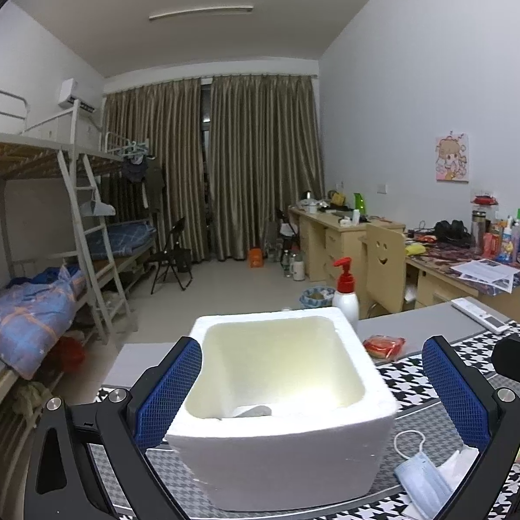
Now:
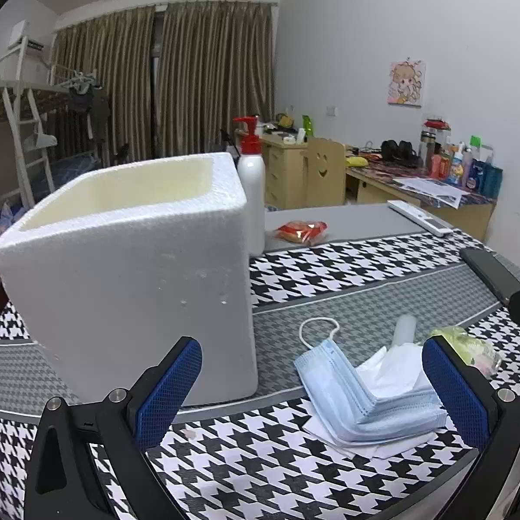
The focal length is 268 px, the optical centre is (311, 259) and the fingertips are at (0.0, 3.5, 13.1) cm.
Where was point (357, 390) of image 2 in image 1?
[444, 487]
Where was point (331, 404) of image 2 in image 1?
[424, 497]
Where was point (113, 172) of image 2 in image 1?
[233, 324]
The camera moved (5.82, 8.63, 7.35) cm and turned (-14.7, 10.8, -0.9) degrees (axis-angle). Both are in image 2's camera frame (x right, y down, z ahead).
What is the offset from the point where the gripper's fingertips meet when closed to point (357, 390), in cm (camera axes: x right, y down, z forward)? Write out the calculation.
In image 1: (444, 487)
Lens distortion: too large to triangulate
Depth by eye ≈ 16.1 cm
Right of the camera ≈ 3.1 cm
Down from the camera ≈ 8.6 cm
From the fingertips = (right, down, depth) − fingertips = (3.1, 8.6, 16.1) − (0.0, 3.5, 13.1) = (3.1, 5.1, 3.0) cm
Would the fingertips close on that exact spot? no
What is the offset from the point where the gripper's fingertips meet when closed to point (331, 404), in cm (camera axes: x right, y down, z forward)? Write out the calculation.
In image 1: (424, 497)
Lens distortion: too large to triangulate
Depth by eye ≈ 16.8 cm
Right of the camera ≈ 1.4 cm
Down from the camera ≈ 10.2 cm
From the fingertips = (right, down, depth) − fingertips = (1.4, 10.2, 16.8) − (0.0, 3.5, 13.1) = (1.4, 6.7, 3.7) cm
Would the fingertips close on that exact spot? no
